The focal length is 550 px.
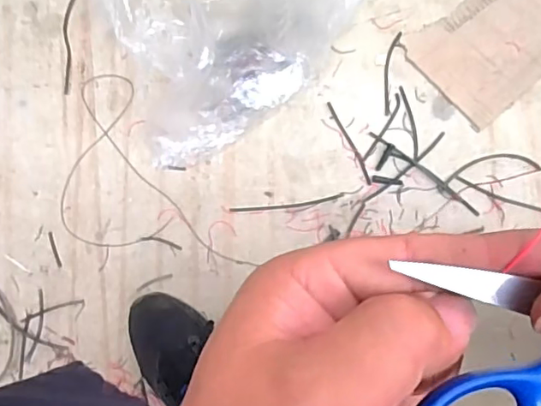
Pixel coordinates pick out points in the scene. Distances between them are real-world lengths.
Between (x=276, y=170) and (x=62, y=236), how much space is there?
314 millimetres

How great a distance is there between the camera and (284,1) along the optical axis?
0.58 metres

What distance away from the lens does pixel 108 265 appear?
2.491ft

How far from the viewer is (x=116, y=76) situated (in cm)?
78.7

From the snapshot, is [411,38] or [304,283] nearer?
[304,283]

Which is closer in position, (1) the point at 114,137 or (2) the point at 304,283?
(2) the point at 304,283

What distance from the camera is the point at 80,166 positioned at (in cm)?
78.2

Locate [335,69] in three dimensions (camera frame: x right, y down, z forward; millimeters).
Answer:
(87, -180, 746)

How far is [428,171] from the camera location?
711 millimetres

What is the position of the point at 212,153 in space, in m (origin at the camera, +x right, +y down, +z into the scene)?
(-0.078, -0.066, 0.745)

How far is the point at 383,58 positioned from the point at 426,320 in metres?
0.65

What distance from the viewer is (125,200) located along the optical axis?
2.510 feet

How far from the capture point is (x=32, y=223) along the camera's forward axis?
2.548 feet

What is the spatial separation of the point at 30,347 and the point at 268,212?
37.9 centimetres

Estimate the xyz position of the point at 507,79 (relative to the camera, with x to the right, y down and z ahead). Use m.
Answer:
(0.304, -0.159, 0.709)

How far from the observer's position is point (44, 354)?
2.487ft

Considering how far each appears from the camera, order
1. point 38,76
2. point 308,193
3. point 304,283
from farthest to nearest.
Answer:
point 38,76 > point 308,193 > point 304,283

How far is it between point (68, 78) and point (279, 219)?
36.9 centimetres

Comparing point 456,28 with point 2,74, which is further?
point 2,74

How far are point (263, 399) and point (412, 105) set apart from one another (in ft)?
2.11

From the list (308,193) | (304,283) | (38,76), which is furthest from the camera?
(38,76)

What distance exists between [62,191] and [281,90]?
1.115ft

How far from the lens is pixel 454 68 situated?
0.72m
